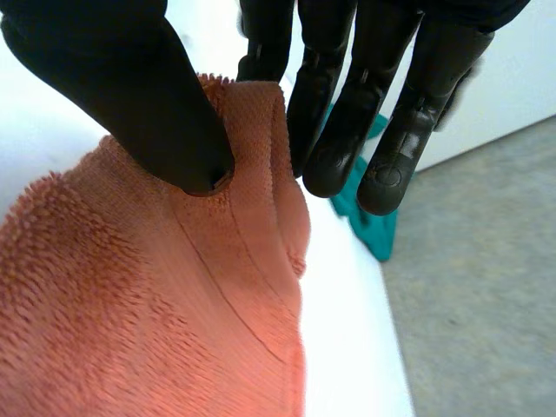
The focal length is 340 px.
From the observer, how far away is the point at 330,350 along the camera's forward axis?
354 millimetres

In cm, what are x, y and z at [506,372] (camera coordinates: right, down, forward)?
(34.4, 24.7, 50.3)

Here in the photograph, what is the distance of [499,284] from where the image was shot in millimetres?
577

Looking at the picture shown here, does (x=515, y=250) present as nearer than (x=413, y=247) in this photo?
Yes

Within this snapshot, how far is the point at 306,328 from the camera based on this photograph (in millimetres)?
324

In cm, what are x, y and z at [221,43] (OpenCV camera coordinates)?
(-6.6, -20.2, 42.5)

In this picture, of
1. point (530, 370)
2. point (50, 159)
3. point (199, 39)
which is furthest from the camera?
point (530, 370)

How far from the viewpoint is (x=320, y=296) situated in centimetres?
38.3

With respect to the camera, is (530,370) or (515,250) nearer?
(530,370)

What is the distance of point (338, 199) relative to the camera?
1.790 feet

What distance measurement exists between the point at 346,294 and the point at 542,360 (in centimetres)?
30.8

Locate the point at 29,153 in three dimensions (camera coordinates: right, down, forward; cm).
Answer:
(-12.0, -2.5, 16.5)

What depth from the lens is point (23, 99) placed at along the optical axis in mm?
173

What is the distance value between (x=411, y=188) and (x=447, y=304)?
0.966 feet

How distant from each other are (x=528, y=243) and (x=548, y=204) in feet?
0.286

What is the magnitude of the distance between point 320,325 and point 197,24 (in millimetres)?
358

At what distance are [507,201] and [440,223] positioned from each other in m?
0.126

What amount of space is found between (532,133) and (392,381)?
0.591m

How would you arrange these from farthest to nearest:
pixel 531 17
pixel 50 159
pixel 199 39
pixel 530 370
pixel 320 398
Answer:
pixel 531 17
pixel 530 370
pixel 199 39
pixel 320 398
pixel 50 159

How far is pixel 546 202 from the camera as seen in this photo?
61.2cm

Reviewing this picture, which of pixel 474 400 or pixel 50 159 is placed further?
pixel 474 400

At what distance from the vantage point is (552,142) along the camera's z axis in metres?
0.674

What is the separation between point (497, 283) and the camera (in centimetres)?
58.1
